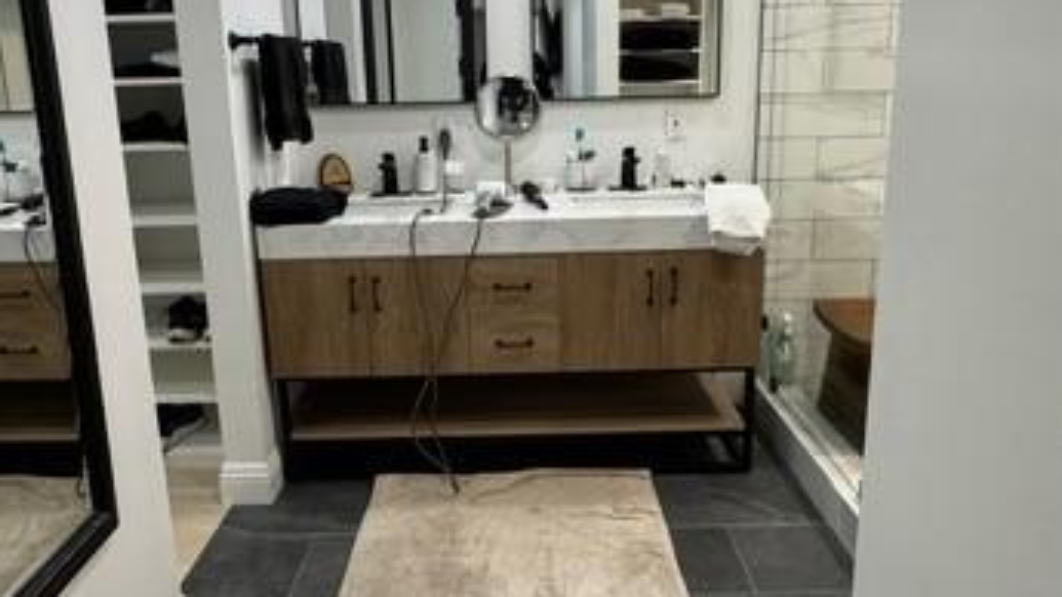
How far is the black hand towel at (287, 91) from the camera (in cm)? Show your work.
Edges: (271, 33), (279, 149)
Physical size ≈ 37.2 cm
Size in pixels = √((279 − 271)² + (149 − 33)²) = 116 px
Focal length ≈ 780 px
Distance = focal length × physical size ÷ size in pixels = 780 × 37.2 ÷ 116 = 250.1 cm
